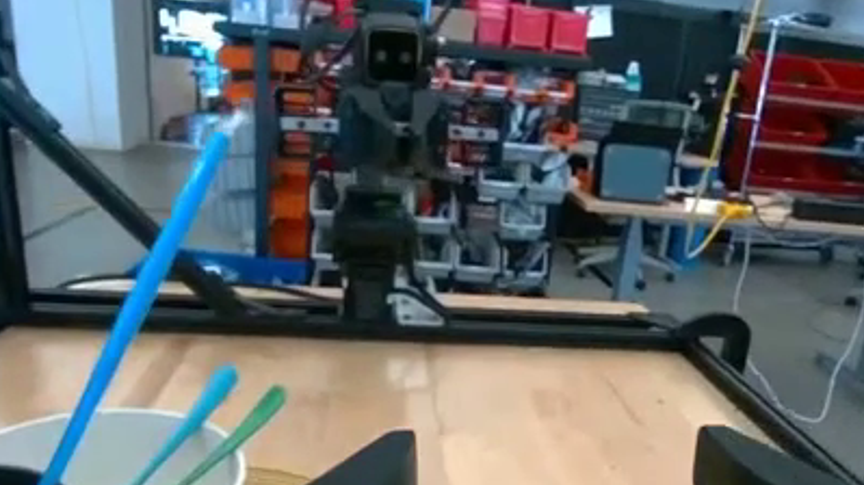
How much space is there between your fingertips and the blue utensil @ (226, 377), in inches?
~13.8 in
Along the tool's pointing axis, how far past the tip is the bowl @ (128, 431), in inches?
~10.5 in
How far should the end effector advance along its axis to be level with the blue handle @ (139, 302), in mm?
~136 mm
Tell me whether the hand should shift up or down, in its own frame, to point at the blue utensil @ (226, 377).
Down
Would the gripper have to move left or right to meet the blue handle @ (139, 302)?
Left
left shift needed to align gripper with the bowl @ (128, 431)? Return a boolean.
True
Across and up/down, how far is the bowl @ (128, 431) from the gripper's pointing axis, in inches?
8.7 in to the left, 5.5 in down
